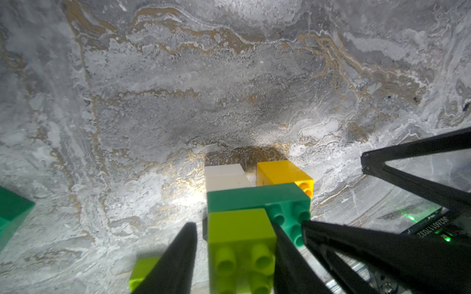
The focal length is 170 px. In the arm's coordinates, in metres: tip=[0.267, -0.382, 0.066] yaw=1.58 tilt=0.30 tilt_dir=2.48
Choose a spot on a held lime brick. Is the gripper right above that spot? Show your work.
Held lime brick: at (239, 226)
Spot straight below the gripper: (232, 233)
Offset right in the image ≈ 0.000 m
Offset up in the image ≈ 0.018 m
Image right, in the arm's axes = (cos(yaw), sin(yaw)) = (cos(1.58), sin(1.58)) = (-0.009, 1.000)
Image up, in the arm's axes = (-sin(yaw), cos(yaw)) = (-1.000, -0.009)
Move = offset right × image right + offset up × image up = 0.000 × (-0.009, 1.000) + 0.018 × (-1.000, -0.009) = (-0.018, 0.000) m
New position = tip + move = (0.267, -0.382) + (-0.018, 0.000) = (0.249, -0.382) m
Length of the move = √((-0.018)² + 0.000²) = 0.018 m
Lined up (within 0.02 m)? 0.018 < 0.02, so yes
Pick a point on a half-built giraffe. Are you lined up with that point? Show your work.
Half-built giraffe: at (252, 198)
Spot straight below the gripper: (232, 233)
Offset right in the image ≈ 0.012 m
Offset up in the image ≈ 0.019 m
Image right, in the arm's axes = (cos(yaw), sin(yaw)) = (cos(1.58), sin(1.58)) = (-0.009, 1.000)
Image up, in the arm's axes = (-sin(yaw), cos(yaw)) = (-1.000, -0.009)
Move = offset right × image right + offset up × image up = 0.012 × (-0.009, 1.000) + 0.019 × (-1.000, -0.009) = (-0.019, 0.012) m
New position = tip + move = (0.267, -0.382) + (-0.019, 0.012) = (0.248, -0.370) m
Length of the move = √((-0.019)² + 0.012²) = 0.022 m
Lined up (within 0.02 m)? 0.022 ≥ 0.02, so no
